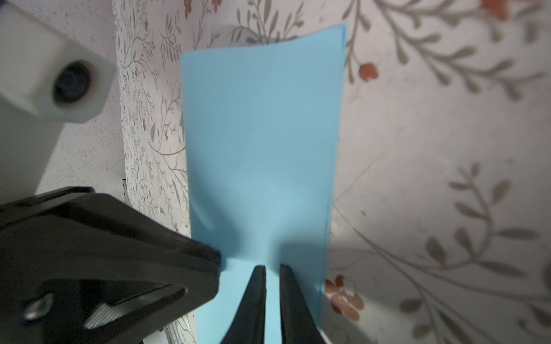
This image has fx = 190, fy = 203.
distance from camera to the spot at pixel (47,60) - 7 centimetres
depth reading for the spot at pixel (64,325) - 8 centimetres
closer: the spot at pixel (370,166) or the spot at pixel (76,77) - The spot at pixel (370,166)
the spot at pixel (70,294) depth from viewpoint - 8 centimetres
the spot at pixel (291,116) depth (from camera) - 8 centimetres
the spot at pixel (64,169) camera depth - 48 centimetres
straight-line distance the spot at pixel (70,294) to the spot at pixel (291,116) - 11 centimetres
